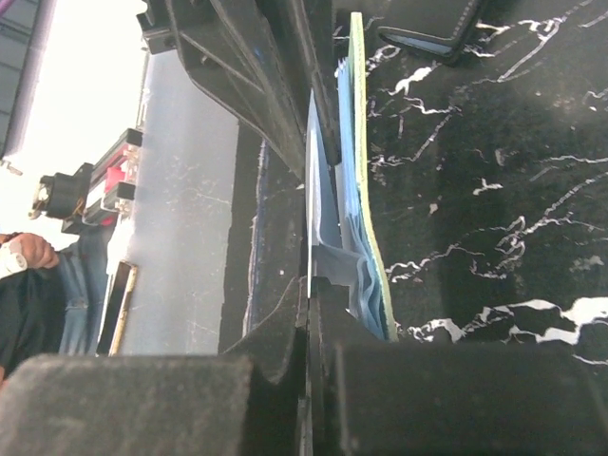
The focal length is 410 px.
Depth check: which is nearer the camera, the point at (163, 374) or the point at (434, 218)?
the point at (163, 374)
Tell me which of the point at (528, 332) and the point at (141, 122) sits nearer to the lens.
the point at (528, 332)
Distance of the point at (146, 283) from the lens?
approx. 24.4 in
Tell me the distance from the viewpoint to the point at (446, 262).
approx. 9.3 in
